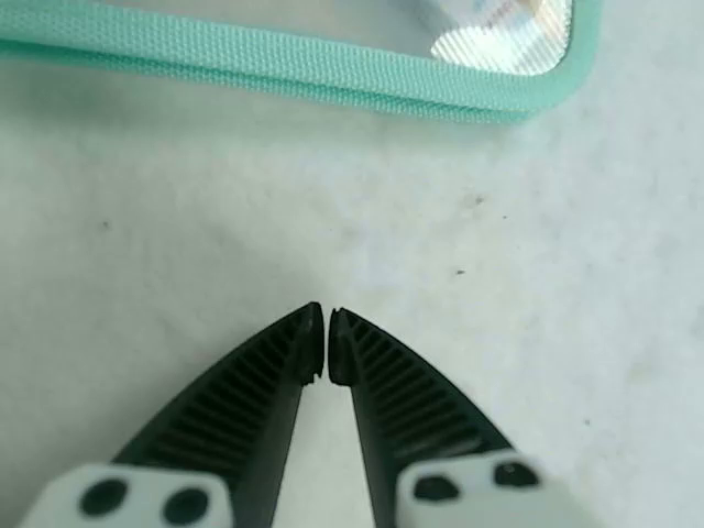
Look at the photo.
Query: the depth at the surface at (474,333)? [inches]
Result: Approx. 6.3in.
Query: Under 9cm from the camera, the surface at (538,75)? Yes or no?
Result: No.
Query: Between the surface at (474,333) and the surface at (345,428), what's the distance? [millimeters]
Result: Approx. 50mm.
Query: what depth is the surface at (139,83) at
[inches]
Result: Approx. 6.1in.
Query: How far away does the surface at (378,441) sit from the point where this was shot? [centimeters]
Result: Approx. 9.1cm.
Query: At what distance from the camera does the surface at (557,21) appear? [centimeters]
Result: Approx. 16.2cm.
